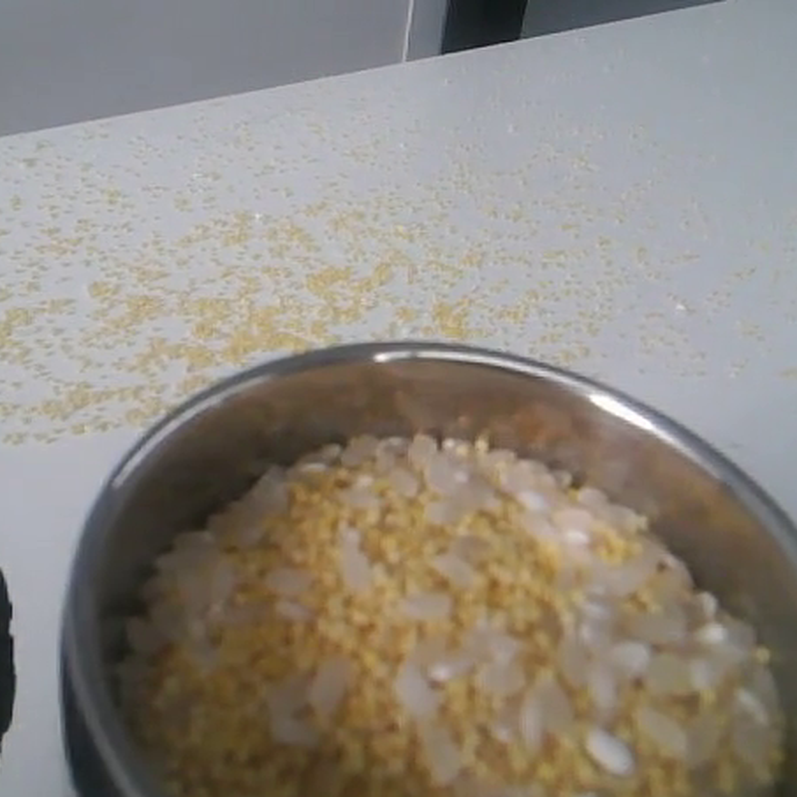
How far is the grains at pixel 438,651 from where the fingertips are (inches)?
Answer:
1.7 in
